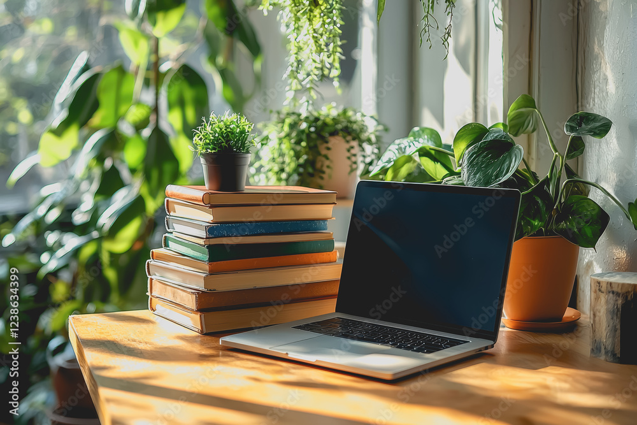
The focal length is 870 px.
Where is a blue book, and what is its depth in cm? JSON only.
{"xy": [241, 227], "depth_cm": 115.4}
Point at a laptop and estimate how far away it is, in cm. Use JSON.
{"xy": [409, 283], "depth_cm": 111.7}
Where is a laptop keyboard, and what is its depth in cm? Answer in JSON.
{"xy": [381, 335], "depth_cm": 105.4}
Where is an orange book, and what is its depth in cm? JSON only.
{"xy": [240, 294], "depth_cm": 114.1}
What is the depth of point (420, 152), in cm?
126.8
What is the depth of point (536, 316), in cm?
113.4
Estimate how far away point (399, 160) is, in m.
1.26
